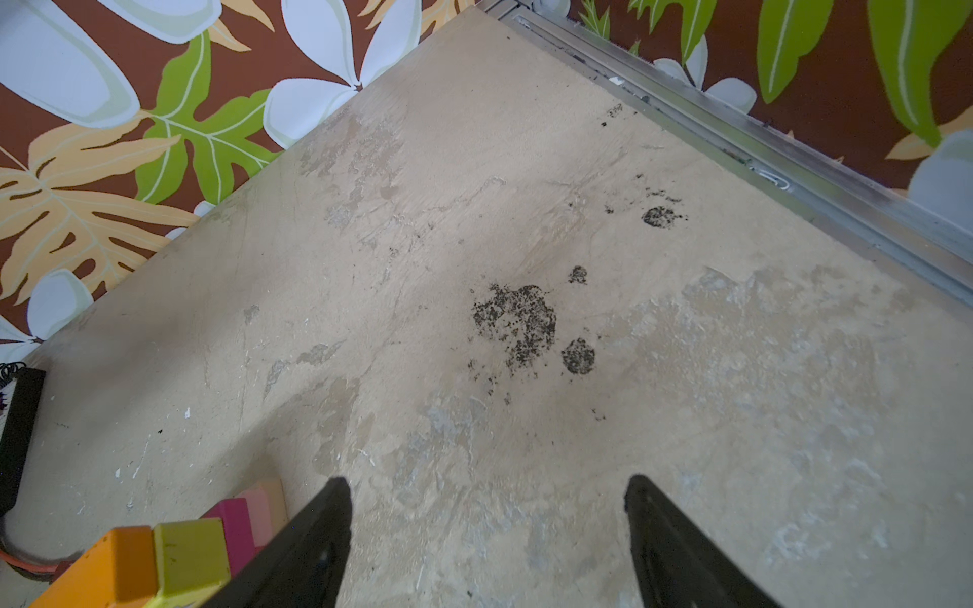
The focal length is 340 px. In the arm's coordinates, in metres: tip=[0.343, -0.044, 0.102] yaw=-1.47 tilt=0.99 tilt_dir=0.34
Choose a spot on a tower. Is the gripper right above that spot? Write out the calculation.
Tower: pixel (157, 558)
Going straight down, the gripper lands at: (545, 496)
Error right in the picture ≈ -0.153 m
Error up in the picture ≈ -0.021 m
Picture right, in the arm's axes = (cos(yaw), sin(yaw)) = (cos(-1.47), sin(-1.47)) = (0.101, -0.995)
Picture up, in the arm's axes = (-sin(yaw), cos(yaw)) = (0.995, 0.101)
Move = error right · picture right + error up · picture up = -0.153 · (0.101, -0.995) + (-0.021) · (0.995, 0.101) = (-0.036, 0.150) m
Target = tip + move = (0.343, -0.044) + (-0.036, 0.150) = (0.307, 0.106) m
Distance to move = √((-0.036)² + 0.150²) = 0.154 m
Lined up (within 0.02 m)? 0.154 ≥ 0.02, so no
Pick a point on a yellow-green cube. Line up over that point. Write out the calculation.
Yellow-green cube: pixel (190, 547)
Going straight down, the gripper lands at: (545, 496)
Error right in the picture ≈ -0.152 m
Error up in the picture ≈ -0.019 m
Picture right, in the arm's axes = (cos(yaw), sin(yaw)) = (cos(-1.47), sin(-1.47)) = (0.101, -0.995)
Picture up, in the arm's axes = (-sin(yaw), cos(yaw)) = (0.995, 0.101)
Move = error right · picture right + error up · picture up = -0.152 · (0.101, -0.995) + (-0.019) · (0.995, 0.101) = (-0.034, 0.149) m
Target = tip + move = (0.343, -0.044) + (-0.034, 0.149) = (0.309, 0.105) m
Distance to move = √((-0.034)² + 0.149²) = 0.153 m
Lined up to begin with (within 0.02 m)? 0.153 ≥ 0.02, so no
